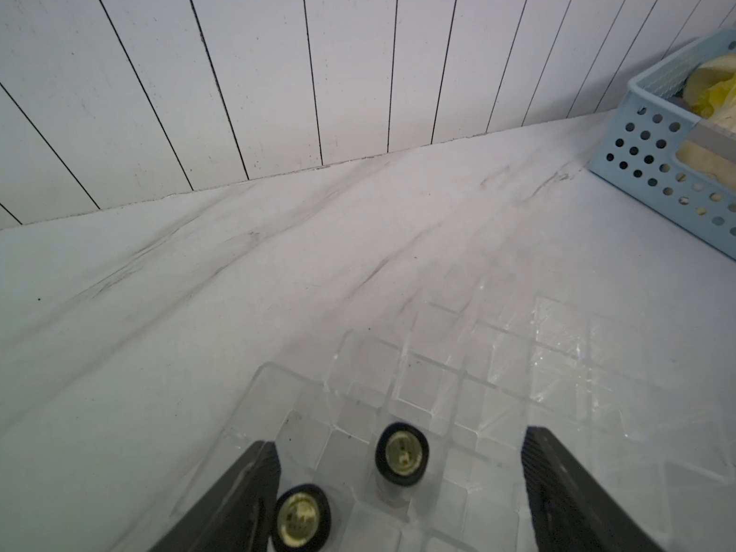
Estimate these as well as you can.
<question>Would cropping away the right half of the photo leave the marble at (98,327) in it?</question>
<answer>yes</answer>
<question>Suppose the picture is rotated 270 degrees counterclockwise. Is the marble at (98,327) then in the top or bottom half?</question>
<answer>top</answer>
